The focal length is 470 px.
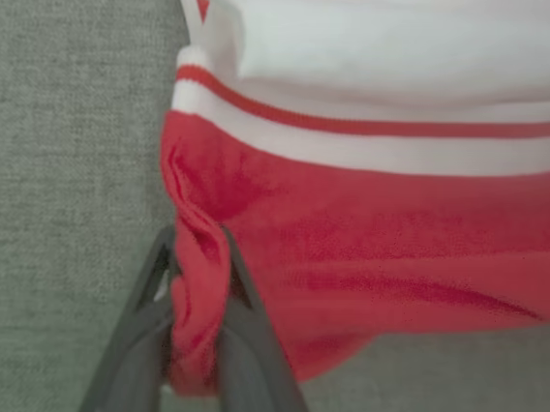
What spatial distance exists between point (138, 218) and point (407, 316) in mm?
74

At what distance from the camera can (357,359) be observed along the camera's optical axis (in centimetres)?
12.6

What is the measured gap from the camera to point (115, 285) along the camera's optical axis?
112 mm

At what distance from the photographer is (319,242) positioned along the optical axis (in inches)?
5.03

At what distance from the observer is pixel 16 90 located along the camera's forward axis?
11.9 cm

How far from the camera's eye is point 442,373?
0.428ft

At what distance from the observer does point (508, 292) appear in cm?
13.5

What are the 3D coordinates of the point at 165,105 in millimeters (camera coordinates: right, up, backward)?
(-30, 28, -129)

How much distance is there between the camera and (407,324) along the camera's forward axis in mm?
129

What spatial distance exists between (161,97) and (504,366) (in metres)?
0.119

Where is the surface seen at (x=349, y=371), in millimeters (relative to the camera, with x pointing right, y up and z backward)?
(19, -43, -124)

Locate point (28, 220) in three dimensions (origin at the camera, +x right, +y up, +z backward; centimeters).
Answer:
(-6.2, -0.3, -11.0)

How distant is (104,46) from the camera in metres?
0.129

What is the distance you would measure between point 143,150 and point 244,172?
28 millimetres

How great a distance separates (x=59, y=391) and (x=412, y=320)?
0.091 metres

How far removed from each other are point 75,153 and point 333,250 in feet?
0.239

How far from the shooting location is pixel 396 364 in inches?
5.04

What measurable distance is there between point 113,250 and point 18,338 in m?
0.031

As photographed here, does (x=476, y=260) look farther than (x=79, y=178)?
Yes
